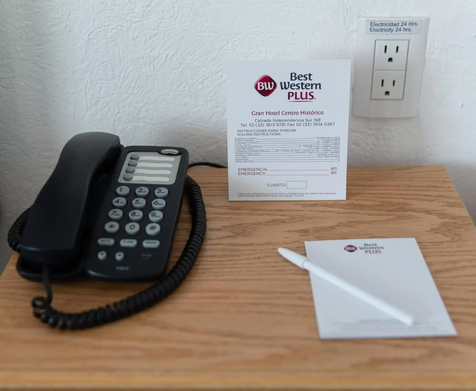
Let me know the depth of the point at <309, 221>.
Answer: Approx. 725 millimetres.
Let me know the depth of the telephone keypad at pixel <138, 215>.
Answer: Approx. 667 millimetres.
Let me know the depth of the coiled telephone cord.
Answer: Approx. 608 millimetres.
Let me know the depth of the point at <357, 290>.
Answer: Approx. 616 millimetres.
